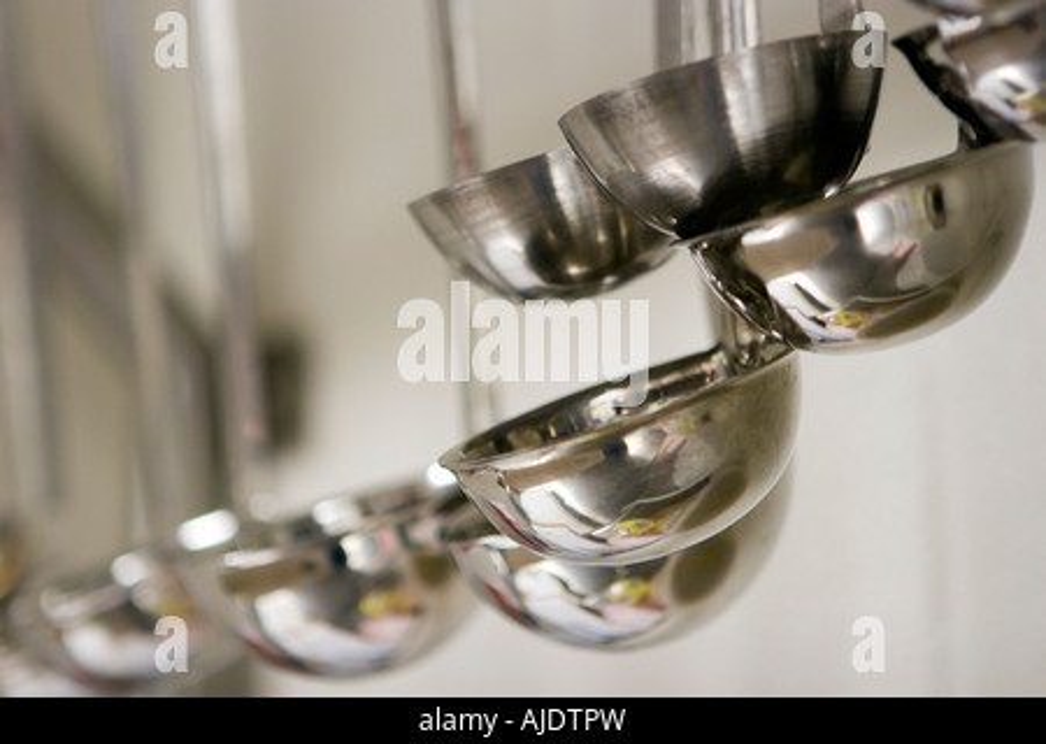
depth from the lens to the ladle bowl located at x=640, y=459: 20 in
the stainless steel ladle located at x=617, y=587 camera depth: 23 in
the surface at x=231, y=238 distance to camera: 35 in
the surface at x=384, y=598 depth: 28 in
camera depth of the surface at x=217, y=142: 35 in
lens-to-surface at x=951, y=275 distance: 18 in
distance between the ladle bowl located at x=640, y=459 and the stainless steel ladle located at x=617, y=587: 4 in
